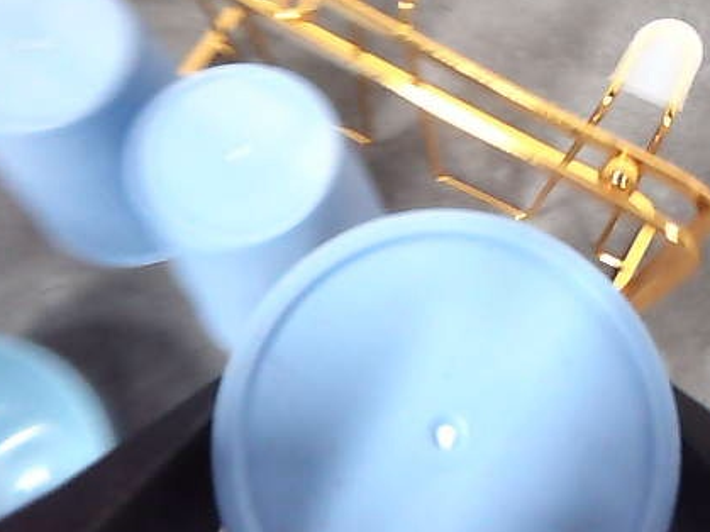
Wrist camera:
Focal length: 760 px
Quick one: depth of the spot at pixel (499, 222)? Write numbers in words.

Ten centimetres

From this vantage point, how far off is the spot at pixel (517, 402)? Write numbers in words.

Nine centimetres

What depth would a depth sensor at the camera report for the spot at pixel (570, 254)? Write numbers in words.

Nine centimetres

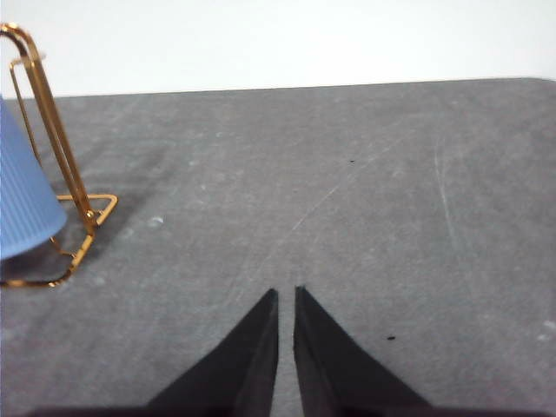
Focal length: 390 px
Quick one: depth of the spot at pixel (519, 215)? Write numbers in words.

Thirty-four centimetres

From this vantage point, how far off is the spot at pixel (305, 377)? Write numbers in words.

Ten centimetres

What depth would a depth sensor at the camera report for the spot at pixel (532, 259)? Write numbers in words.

Thirty centimetres

